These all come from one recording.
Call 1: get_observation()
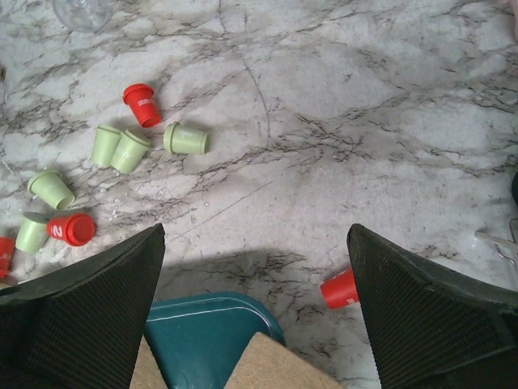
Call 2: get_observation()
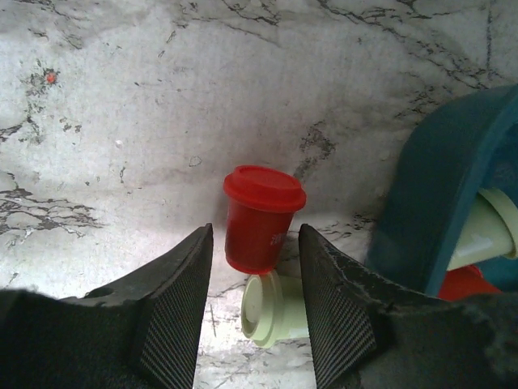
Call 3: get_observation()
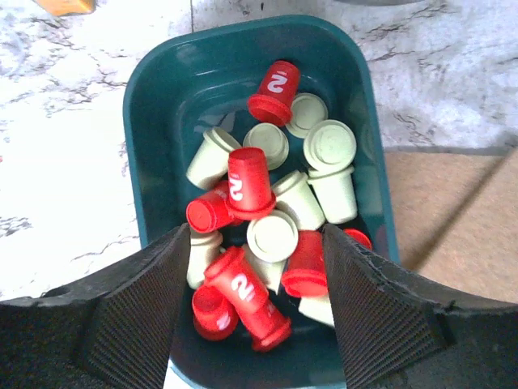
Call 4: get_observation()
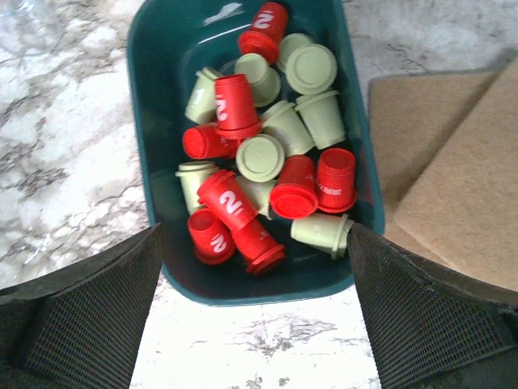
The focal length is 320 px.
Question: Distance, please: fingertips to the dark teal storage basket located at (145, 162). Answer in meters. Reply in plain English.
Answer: Straight-line range from the fingertips to the dark teal storage basket located at (145, 162): 0.127 m.

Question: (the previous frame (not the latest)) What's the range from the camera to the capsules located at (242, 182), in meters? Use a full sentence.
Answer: The image puts the capsules located at (242, 182) at a depth of 0.208 m.

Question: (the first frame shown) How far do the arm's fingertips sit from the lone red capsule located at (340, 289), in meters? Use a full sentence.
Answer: The lone red capsule located at (340, 289) is located 0.163 m from the end effector's fingertips.

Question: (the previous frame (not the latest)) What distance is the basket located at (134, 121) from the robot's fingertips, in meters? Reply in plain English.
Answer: Distance from the fingertips to the basket located at (134, 121): 0.121 m.

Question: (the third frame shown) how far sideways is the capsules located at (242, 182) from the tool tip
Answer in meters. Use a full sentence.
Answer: The lateral move that lines the hand up with the capsules located at (242, 182) is 0.006 m to the left.

